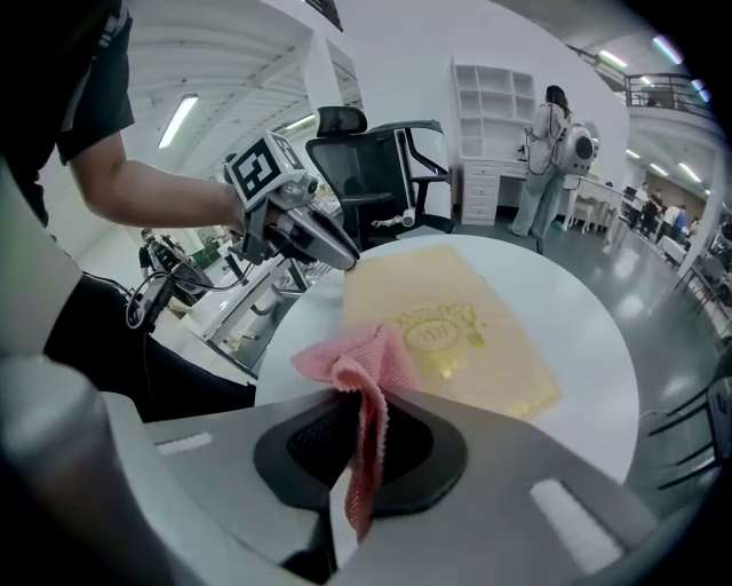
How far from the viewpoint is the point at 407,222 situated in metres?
1.000

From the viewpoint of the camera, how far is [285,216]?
0.182 meters

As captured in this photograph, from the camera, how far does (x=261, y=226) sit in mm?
179

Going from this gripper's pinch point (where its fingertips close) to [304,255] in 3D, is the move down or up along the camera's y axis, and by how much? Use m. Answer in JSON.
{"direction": "up", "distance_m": 0.113}

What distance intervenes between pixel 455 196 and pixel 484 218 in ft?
2.028

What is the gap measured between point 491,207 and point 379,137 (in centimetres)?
153.1

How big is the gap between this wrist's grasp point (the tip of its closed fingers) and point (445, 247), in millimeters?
214

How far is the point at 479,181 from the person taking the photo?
150.4cm

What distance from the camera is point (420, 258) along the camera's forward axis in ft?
0.732

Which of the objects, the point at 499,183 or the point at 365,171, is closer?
the point at 365,171

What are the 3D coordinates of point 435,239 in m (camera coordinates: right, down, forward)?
(0.152, -0.121, 0.345)

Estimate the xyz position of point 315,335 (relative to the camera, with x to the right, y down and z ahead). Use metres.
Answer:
(-0.067, 0.054, 0.232)

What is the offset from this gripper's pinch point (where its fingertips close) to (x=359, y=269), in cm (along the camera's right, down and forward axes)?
(0.1, -8.9, 12.3)

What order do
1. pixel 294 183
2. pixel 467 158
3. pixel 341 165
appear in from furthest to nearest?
pixel 467 158 → pixel 341 165 → pixel 294 183

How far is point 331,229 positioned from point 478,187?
218.4 cm

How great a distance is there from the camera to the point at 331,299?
27.9 cm

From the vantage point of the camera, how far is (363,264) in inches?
9.31

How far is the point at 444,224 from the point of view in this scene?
2.997ft

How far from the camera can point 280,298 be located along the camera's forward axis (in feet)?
4.293

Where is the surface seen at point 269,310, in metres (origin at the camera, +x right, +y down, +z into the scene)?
(-0.693, 0.104, 1.178)

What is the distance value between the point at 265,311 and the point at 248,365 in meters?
0.399

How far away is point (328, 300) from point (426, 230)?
0.810 m

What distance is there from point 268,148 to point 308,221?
0.327 ft

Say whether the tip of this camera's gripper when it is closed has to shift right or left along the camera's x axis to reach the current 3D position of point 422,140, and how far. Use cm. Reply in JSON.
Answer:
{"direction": "right", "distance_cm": 42.1}

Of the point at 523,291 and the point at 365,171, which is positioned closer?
the point at 523,291

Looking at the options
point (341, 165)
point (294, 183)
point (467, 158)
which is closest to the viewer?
point (294, 183)

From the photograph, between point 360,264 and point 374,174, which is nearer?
point 360,264
